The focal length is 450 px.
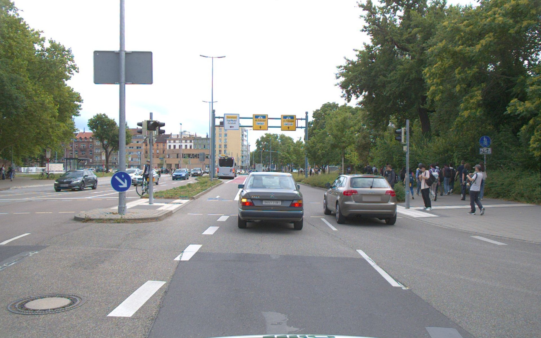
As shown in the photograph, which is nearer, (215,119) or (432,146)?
(432,146)

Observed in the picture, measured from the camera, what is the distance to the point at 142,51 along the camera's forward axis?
13.8 m

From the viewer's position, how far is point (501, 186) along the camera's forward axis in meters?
21.7

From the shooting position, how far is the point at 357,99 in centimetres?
4324

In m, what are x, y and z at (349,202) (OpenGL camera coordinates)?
(2.11, -0.96, -12.80)

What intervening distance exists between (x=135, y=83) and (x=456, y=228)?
1023 centimetres

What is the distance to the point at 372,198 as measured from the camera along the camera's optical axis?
12.5 m

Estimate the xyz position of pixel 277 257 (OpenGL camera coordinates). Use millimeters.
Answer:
(46, -1501, -7894)

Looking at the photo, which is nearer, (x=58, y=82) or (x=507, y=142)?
(x=507, y=142)

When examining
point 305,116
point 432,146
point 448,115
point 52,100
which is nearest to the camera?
point 448,115

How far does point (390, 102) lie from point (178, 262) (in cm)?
3284

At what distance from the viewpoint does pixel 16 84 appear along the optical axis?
36.5m

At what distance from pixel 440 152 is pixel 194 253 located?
2582 cm

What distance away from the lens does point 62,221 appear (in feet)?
39.5

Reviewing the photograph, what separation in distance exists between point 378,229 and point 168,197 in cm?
1149

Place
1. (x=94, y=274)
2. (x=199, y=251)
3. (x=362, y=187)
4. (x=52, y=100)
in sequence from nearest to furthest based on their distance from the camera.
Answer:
(x=94, y=274)
(x=199, y=251)
(x=362, y=187)
(x=52, y=100)

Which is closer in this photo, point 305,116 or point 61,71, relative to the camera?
point 61,71

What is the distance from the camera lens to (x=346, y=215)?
13033mm

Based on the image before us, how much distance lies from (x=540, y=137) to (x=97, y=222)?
1835 centimetres

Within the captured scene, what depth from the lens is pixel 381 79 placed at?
3833cm

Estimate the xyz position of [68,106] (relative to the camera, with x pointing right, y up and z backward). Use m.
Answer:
(-20.85, 5.76, -45.84)

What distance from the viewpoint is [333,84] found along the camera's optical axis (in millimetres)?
43477

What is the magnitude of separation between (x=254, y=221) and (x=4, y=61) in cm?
3507
